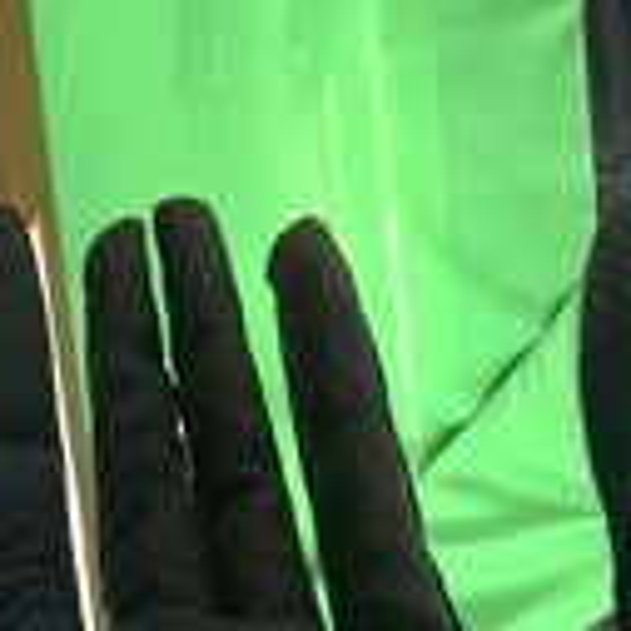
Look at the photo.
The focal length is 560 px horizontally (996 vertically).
The camera is separated from point column 429, row 464 by 136 cm.
Point column 474, row 529 is at a depth of 138 cm.
The range from the camera to point column 171, row 101 is 126 cm.
The photo places point column 250, row 236 at a depth of 130 cm.
